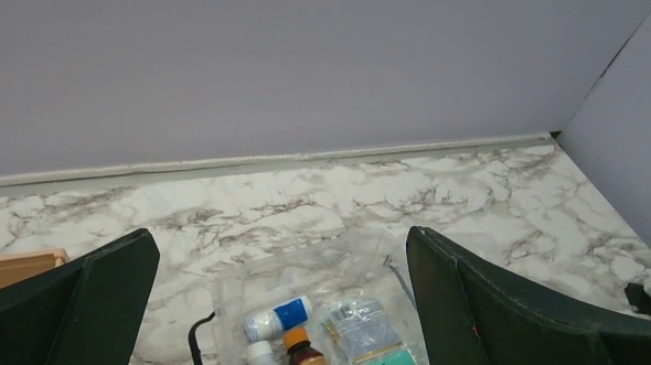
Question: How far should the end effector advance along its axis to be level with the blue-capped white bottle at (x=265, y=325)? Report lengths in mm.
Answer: 113

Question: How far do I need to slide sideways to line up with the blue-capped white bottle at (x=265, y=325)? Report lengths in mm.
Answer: left 34

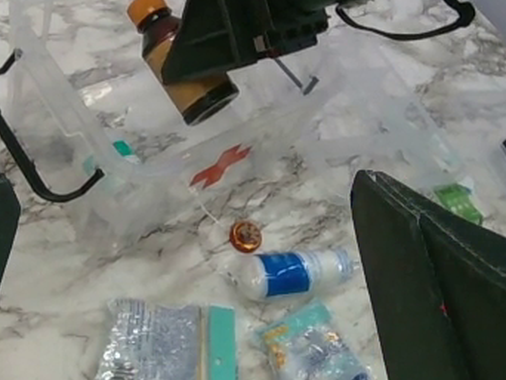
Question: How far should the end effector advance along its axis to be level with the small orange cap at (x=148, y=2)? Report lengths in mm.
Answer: 249

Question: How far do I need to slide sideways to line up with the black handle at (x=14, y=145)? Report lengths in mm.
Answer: left 114

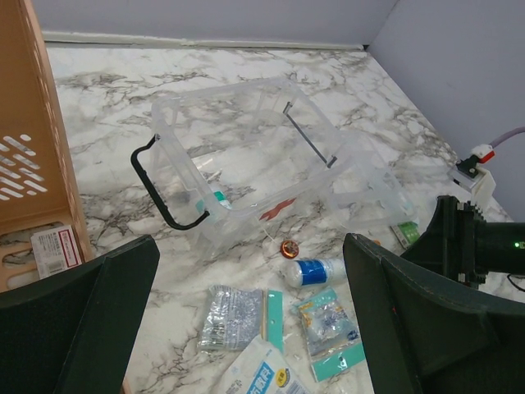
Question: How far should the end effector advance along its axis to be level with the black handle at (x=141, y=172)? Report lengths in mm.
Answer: 158

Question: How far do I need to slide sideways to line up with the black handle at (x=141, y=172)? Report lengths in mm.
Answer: left 121

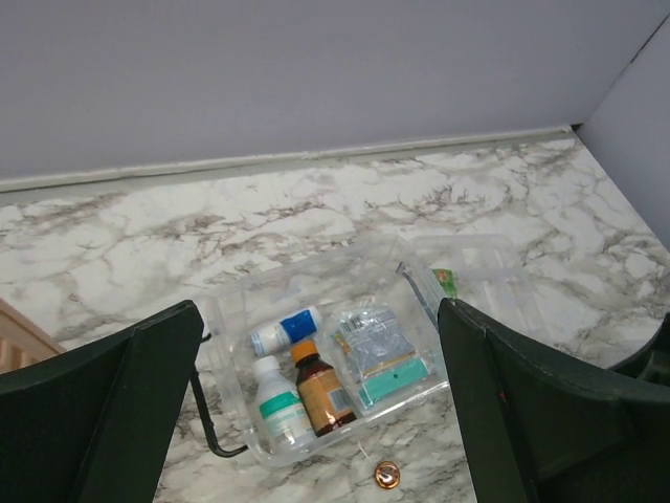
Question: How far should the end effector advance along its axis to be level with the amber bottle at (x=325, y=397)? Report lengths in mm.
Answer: 74

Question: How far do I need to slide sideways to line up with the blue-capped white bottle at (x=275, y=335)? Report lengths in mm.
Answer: left 61

